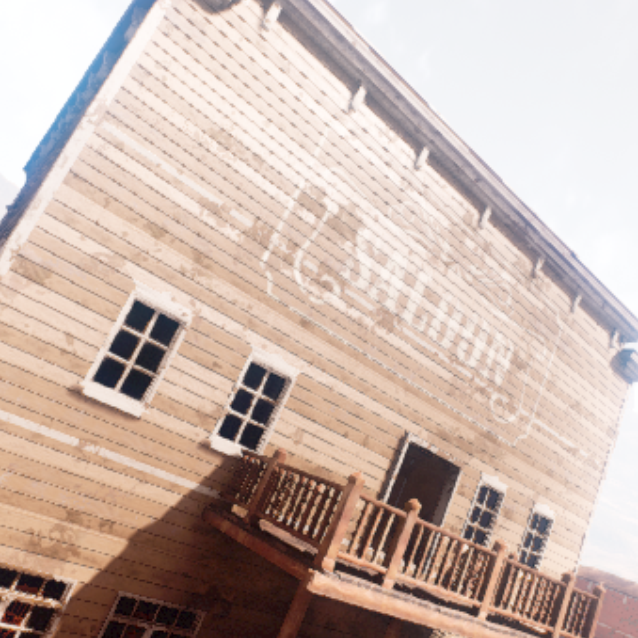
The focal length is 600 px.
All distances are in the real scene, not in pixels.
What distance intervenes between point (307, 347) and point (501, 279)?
511cm

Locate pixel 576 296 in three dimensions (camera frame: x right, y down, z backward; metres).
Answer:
(6.34, -0.55, -14.20)

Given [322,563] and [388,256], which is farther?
[388,256]

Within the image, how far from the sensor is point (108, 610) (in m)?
8.57

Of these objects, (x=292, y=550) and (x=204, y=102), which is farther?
(x=204, y=102)

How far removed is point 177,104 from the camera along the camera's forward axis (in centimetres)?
926

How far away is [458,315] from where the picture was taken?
1219 centimetres

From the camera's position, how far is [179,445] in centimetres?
914

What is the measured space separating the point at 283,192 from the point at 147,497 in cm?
518

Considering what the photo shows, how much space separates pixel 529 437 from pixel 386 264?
221 inches

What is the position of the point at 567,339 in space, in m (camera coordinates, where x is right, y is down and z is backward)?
(6.09, 0.50, -14.11)

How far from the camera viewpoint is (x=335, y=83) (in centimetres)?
1071

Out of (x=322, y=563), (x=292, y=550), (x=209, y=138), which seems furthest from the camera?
(x=209, y=138)

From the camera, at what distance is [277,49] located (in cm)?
1012

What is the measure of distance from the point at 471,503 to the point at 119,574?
7048mm

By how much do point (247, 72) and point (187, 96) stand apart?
3.75ft

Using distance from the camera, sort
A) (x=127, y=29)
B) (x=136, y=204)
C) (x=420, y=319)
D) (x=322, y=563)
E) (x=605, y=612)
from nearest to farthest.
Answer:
(x=322, y=563)
(x=136, y=204)
(x=127, y=29)
(x=420, y=319)
(x=605, y=612)

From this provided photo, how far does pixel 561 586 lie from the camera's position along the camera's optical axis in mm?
9152

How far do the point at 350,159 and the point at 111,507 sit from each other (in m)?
6.84

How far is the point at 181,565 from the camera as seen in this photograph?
9096 mm

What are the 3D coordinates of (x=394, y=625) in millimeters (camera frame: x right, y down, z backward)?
(1027, 4115, -7797)

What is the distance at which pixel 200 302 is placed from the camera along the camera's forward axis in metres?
9.36

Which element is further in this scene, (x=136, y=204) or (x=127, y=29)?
(x=127, y=29)
